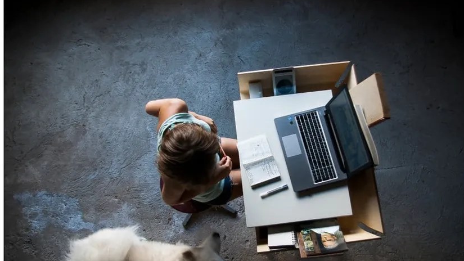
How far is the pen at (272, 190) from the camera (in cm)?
144.8
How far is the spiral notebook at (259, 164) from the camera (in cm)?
147.9
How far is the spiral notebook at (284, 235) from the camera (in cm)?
142.4
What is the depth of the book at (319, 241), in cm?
137.5
